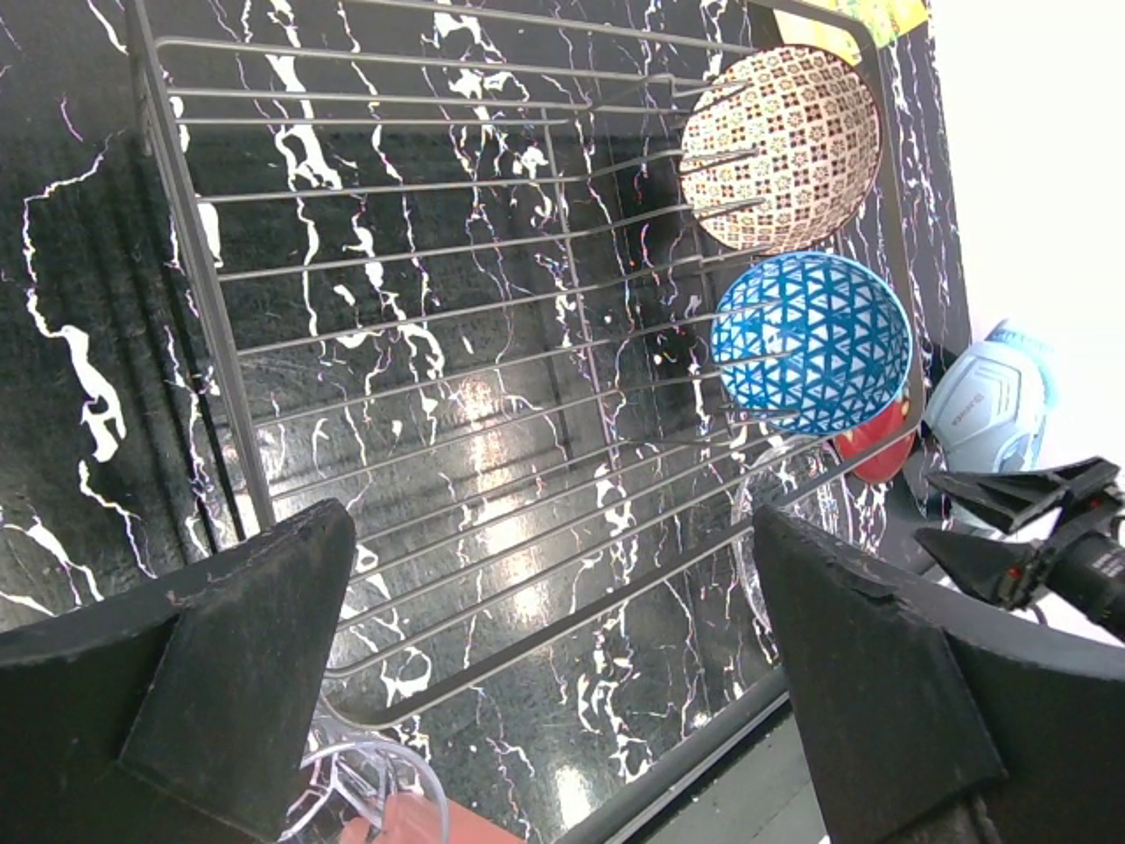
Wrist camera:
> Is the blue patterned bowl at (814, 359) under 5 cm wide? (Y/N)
N.
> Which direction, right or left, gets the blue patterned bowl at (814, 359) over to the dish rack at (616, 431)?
Left.
